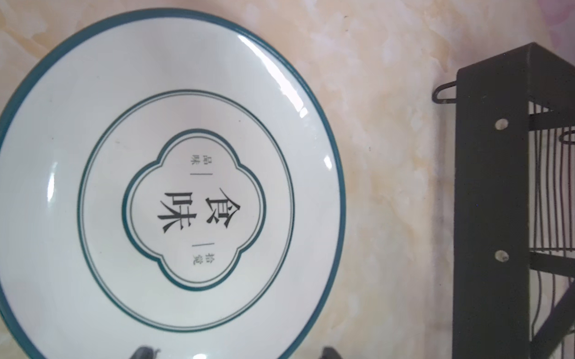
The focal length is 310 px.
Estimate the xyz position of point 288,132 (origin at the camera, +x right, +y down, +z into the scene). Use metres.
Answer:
(-0.002, -0.029, 0.210)

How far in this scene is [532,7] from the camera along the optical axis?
1.485ft

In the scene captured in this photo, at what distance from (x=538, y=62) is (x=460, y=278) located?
173 mm

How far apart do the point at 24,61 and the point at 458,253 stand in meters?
0.330

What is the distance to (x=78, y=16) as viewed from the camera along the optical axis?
0.148 m

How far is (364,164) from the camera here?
0.267 metres

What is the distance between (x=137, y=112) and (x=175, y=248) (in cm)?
7.4

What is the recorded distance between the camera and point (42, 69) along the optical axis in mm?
120

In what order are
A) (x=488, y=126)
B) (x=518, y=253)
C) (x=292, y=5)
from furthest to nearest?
(x=488, y=126)
(x=518, y=253)
(x=292, y=5)

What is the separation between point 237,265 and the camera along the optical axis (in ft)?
0.623

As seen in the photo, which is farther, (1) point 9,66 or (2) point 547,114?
(2) point 547,114

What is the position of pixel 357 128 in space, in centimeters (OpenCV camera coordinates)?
(5.3, -3.8, 26.5)

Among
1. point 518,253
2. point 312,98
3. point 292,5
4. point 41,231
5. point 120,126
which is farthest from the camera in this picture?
point 518,253

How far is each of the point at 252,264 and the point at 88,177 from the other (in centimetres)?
10.8

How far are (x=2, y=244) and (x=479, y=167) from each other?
324 mm

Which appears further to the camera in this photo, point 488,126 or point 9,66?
point 488,126

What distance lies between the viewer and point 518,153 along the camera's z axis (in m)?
0.263

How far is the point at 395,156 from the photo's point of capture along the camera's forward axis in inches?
11.42

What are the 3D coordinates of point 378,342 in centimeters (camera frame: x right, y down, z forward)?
(7.2, 12.6, 26.8)

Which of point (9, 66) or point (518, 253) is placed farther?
point (518, 253)

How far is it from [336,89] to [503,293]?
19.0 centimetres

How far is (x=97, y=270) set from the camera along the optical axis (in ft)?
0.467

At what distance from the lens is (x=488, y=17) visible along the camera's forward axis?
0.390m
